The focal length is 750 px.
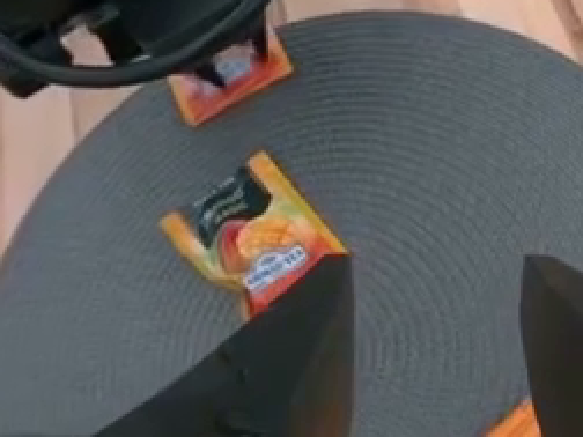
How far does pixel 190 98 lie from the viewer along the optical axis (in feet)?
1.37

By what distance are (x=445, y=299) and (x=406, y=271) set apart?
22 millimetres

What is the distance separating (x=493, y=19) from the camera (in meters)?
0.38

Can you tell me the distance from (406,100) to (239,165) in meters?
0.09

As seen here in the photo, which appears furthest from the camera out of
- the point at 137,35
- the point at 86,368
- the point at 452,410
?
the point at 86,368

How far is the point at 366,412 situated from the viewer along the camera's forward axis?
327 mm

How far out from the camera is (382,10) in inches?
15.78

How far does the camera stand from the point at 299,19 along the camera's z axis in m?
0.42

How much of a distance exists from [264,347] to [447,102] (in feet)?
1.02

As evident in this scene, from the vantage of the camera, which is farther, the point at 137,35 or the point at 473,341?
the point at 473,341

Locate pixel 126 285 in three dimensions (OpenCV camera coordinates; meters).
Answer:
(-0.081, 0.033, 0.391)

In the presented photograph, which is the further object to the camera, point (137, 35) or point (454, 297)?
point (454, 297)

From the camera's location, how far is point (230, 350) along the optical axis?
0.08m

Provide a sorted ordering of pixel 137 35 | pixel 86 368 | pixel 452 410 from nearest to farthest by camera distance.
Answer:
pixel 137 35 → pixel 452 410 → pixel 86 368

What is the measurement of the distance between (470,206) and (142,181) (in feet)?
0.58

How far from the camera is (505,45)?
0.37 meters

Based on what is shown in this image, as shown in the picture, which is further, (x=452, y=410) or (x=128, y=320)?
(x=128, y=320)

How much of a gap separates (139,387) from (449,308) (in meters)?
0.15

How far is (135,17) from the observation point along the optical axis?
274 millimetres

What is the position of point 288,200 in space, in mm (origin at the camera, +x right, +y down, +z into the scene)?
(-1, -10, 372)

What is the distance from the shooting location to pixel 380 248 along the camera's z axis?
35.2 cm

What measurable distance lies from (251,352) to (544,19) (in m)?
0.34

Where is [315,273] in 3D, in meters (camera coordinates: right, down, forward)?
(0.003, 0.007, 0.098)
